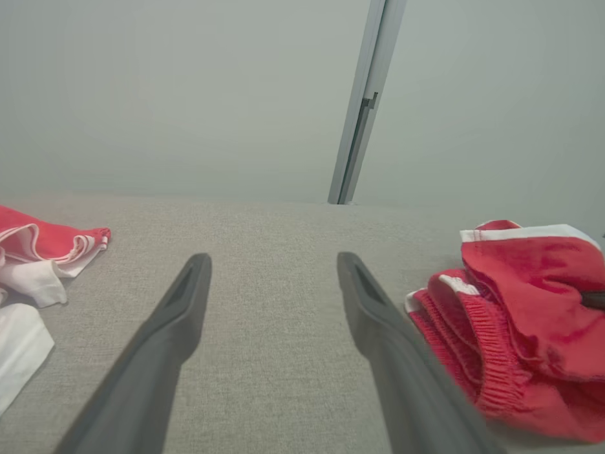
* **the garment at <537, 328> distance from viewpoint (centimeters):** 22
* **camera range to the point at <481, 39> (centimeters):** 68
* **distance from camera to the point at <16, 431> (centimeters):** 16
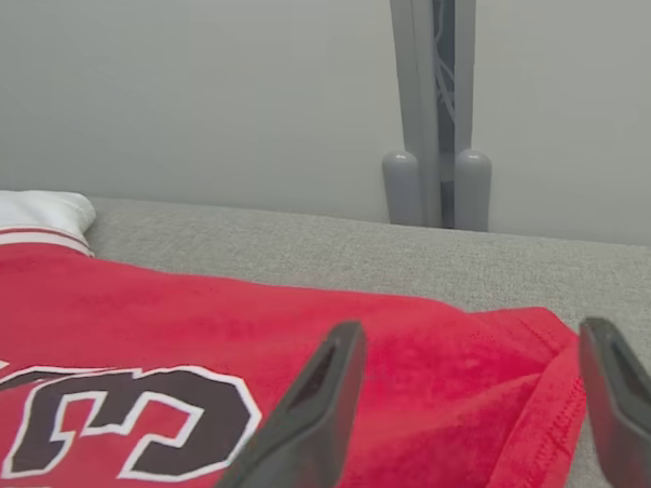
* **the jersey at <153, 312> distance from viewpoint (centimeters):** 28
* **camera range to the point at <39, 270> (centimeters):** 31
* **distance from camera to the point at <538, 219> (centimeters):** 56
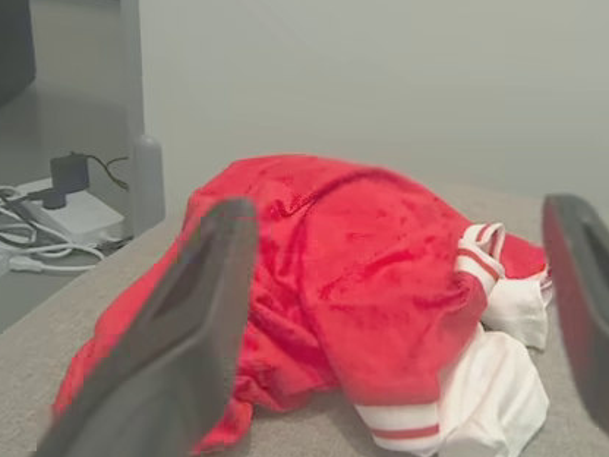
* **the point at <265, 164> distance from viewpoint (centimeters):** 47
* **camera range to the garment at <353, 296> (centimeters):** 34
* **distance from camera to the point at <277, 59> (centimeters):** 88
